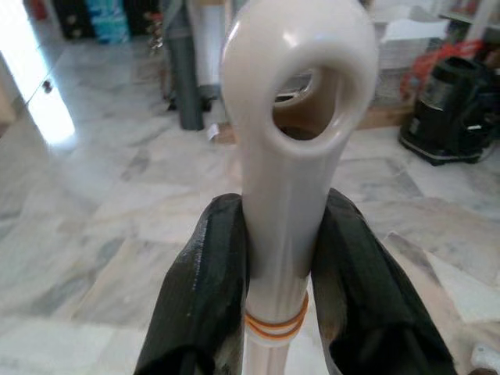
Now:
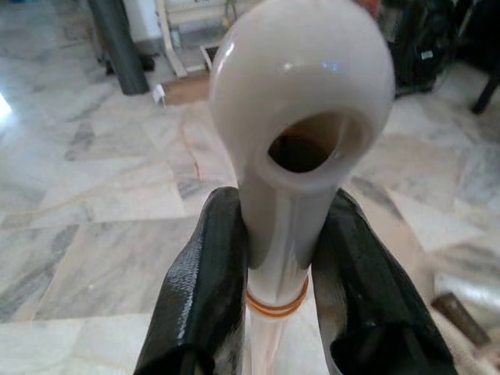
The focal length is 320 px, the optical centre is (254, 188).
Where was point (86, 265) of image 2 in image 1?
[125, 277]
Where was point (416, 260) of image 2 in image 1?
[454, 329]
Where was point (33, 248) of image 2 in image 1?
[80, 253]
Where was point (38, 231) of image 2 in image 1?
[88, 239]
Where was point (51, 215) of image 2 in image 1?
[101, 226]
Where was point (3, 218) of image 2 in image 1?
[60, 222]
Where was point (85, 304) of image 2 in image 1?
[119, 314]
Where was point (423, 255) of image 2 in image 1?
[461, 324]
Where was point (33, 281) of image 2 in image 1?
[76, 284]
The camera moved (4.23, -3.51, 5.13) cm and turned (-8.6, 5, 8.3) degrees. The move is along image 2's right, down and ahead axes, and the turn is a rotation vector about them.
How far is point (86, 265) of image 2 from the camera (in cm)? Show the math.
In image 1: (125, 277)
Lens distortion: small
Corrected for the turn = (125, 277) rotated by (8.6, -5, -8.3) degrees = (108, 249)
Disparity in x = 108 - 86 = 22 px
Pixels from centre = 108 - 254 = -146 px
Depth = (focal length * move right - pixels from centre * move ahead) / disparity = (320 * 4.23 - (-146) * 5.13) / 22 = (1353.6 - (-748.98)) / 22 = 2102.58 / 22 = 95.6 cm
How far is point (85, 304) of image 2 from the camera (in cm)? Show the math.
In image 1: (119, 314)
Lens distortion: small
Corrected for the turn = (119, 314) rotated by (8.6, -5, -8.3) degrees = (109, 285)
Disparity in x = 109 - 85 = 24 px
Pixels from centre = 109 - 254 = -145 px
Depth = (focal length * move right - pixels from centre * move ahead) / disparity = (320 * 4.23 - (-145) * 5.13) / 24 = (1353.6 - (-743.85)) / 24 = 2097.45 / 24 = 87.4 cm
